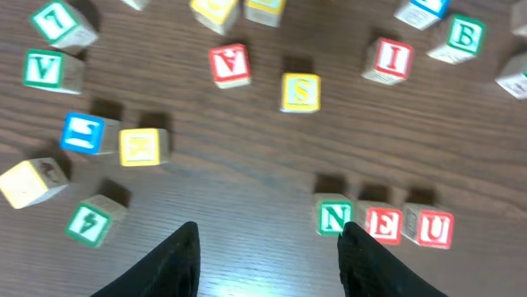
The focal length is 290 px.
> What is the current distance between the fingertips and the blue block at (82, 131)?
21.0 cm
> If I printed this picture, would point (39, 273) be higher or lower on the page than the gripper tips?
Lower
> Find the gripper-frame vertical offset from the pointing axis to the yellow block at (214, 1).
6.6 cm up
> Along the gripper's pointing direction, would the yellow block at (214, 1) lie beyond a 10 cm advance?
Yep
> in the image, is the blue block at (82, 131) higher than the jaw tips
Yep
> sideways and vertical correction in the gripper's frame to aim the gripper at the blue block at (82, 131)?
15.1 cm left, then 2.9 cm down
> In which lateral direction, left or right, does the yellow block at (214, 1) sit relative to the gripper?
Left
